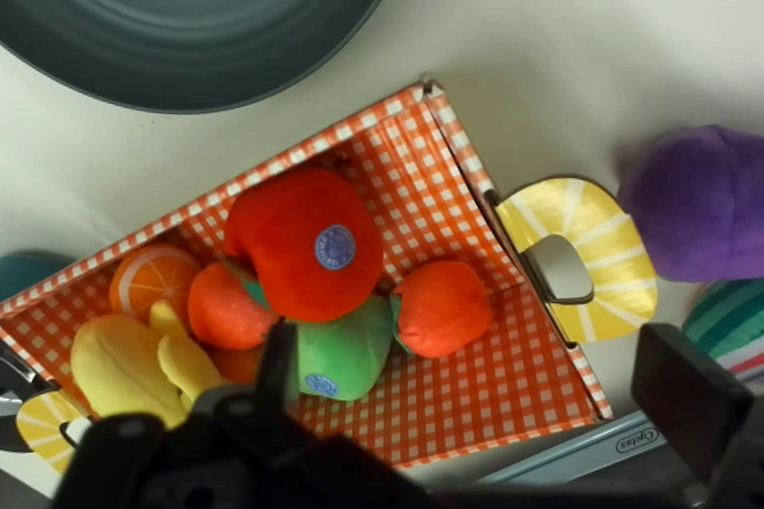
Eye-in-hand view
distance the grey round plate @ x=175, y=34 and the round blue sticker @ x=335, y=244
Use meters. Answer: 0.136 meters
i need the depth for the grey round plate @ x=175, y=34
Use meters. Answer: 0.315 meters
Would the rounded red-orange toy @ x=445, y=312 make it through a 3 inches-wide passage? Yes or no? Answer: yes
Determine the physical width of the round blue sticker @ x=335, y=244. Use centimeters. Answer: 2.1 centimeters
